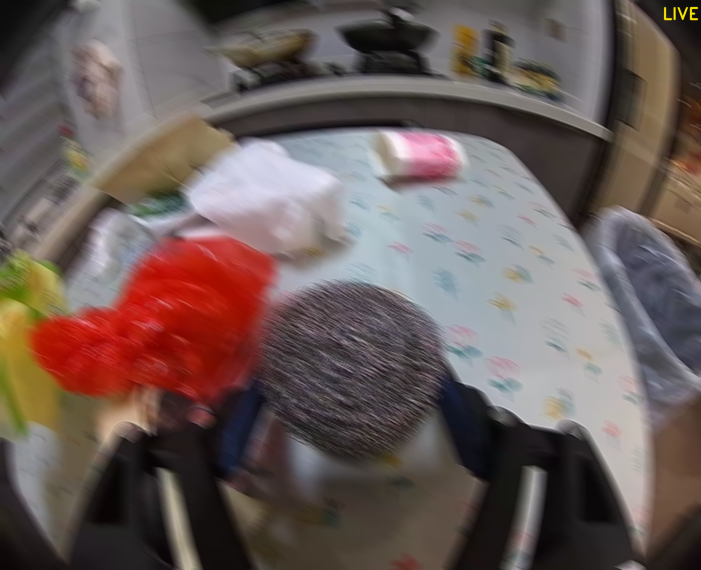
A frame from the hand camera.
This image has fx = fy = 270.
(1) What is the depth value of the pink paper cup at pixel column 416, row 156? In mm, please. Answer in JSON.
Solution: {"result_mm": 223}
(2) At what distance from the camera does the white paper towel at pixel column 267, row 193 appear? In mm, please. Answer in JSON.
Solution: {"result_mm": 150}
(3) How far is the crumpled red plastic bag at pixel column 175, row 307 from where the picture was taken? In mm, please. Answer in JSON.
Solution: {"result_mm": 99}
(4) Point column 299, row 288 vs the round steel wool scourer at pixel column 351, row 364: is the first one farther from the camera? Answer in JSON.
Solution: {"result": true}
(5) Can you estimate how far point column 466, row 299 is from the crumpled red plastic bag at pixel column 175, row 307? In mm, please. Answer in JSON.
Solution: {"result_mm": 160}
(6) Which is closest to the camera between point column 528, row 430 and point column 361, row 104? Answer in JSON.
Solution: {"result": "point column 528, row 430"}
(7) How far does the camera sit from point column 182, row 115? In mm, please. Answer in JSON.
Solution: {"result_mm": 631}
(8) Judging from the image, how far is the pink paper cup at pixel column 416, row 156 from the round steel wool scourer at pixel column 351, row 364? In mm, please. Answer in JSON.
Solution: {"result_mm": 210}
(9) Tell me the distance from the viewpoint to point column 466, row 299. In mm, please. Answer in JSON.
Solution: {"result_mm": 161}
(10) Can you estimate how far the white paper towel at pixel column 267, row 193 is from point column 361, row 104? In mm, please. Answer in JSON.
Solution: {"result_mm": 608}
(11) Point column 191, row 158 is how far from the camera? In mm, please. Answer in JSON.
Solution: {"result_mm": 179}
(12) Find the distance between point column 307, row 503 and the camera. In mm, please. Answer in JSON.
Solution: {"result_mm": 97}
